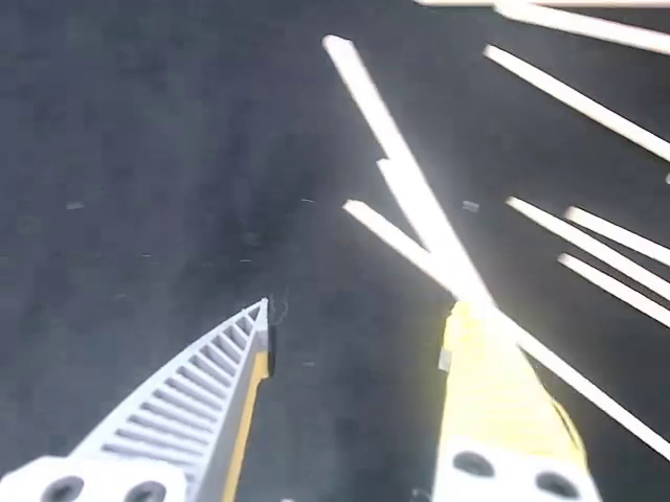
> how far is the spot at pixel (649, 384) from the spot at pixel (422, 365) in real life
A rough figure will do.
4in.
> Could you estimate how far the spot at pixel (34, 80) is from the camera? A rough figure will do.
10in.
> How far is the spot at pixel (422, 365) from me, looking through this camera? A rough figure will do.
8in.
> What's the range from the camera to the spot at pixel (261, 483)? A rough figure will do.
8in.
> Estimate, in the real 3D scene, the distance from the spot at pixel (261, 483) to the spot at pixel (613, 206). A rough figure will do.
8in.
